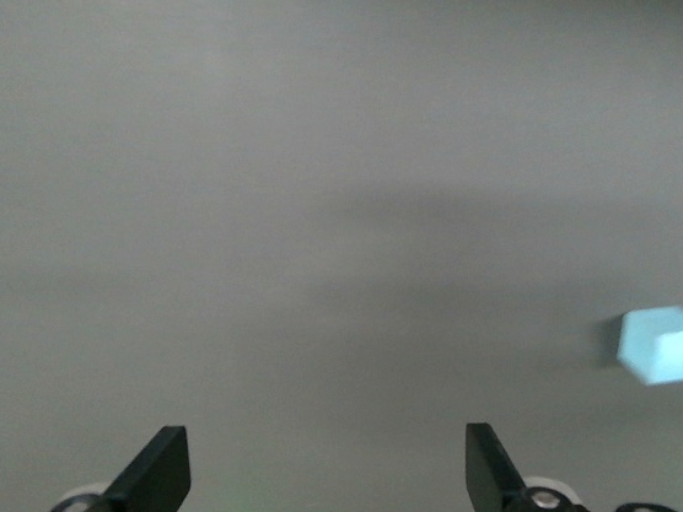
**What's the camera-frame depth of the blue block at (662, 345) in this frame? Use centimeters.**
49.8 cm

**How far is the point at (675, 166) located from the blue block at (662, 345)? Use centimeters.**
19.2 cm

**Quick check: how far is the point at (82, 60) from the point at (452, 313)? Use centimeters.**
44.4 cm

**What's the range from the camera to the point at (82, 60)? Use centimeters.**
44.3 cm

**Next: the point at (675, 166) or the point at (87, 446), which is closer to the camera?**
the point at (675, 166)

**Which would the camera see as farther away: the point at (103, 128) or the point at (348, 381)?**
the point at (348, 381)

